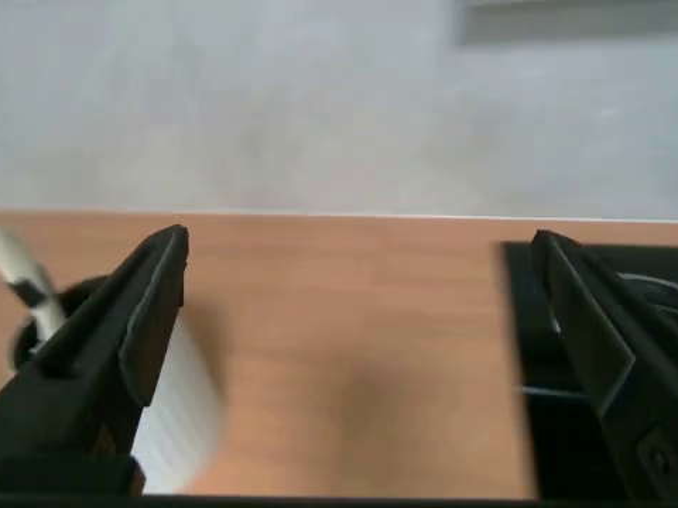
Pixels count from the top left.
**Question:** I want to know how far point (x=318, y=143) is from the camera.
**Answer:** ~86.4 cm

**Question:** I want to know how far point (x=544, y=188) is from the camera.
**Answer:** ~86.9 cm

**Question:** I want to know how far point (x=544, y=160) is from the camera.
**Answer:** ~83.4 cm

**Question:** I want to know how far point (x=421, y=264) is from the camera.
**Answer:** ~78.9 cm

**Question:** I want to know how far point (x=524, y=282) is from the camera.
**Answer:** ~72.7 cm

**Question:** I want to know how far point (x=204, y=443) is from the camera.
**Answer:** ~52.1 cm

